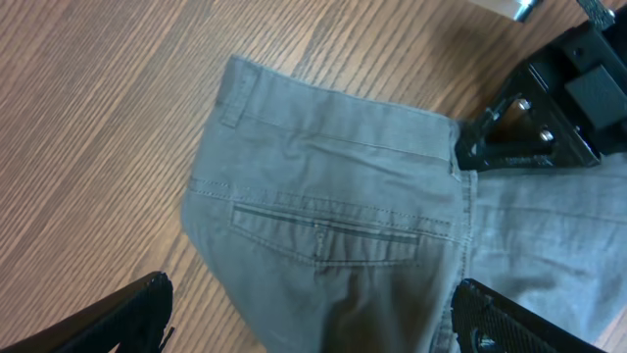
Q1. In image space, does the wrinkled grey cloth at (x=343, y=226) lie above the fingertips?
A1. Yes.

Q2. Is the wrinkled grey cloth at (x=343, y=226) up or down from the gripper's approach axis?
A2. Down.

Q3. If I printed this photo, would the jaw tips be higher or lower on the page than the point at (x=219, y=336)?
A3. Higher.

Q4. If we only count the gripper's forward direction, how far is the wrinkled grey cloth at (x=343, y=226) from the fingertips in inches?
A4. 5.9 in.

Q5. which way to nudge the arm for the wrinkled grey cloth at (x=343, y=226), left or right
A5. Right.

